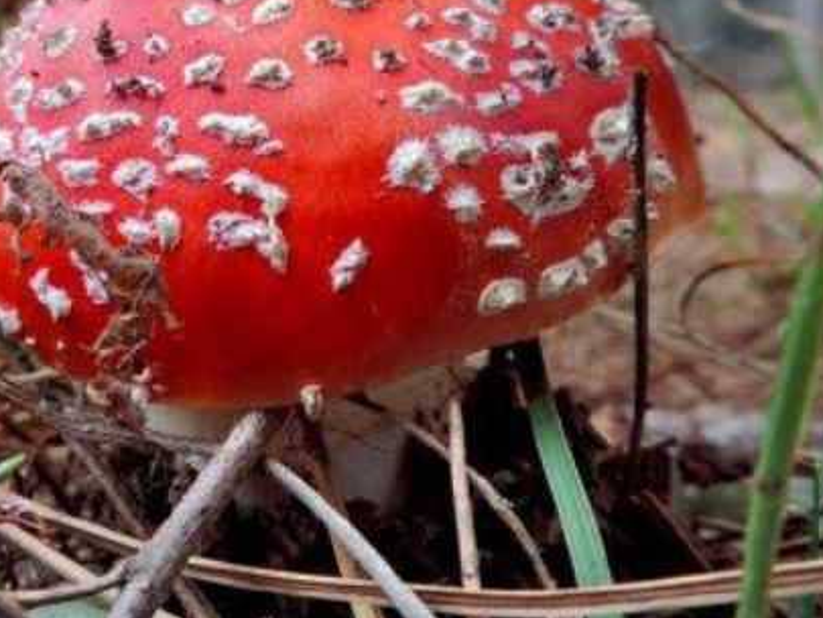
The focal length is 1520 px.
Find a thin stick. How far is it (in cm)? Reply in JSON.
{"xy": [639, 273], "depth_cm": 18.6}
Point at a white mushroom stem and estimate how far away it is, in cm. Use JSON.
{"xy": [340, 425], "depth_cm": 21.5}
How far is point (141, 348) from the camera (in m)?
0.18
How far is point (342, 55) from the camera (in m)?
0.19
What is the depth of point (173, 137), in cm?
18.8
